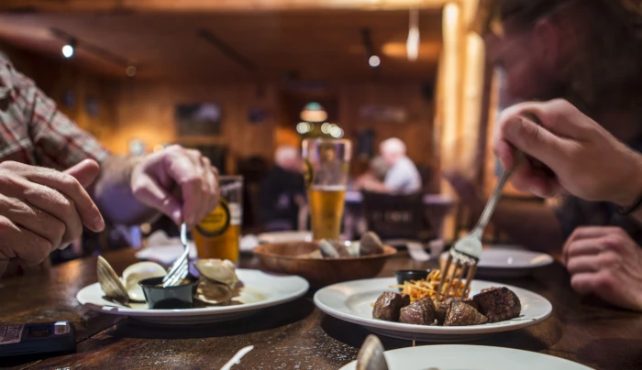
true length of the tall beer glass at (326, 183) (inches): 6
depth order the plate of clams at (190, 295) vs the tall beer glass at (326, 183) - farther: tall beer glass
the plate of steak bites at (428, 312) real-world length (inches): 9
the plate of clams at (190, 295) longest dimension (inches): 10
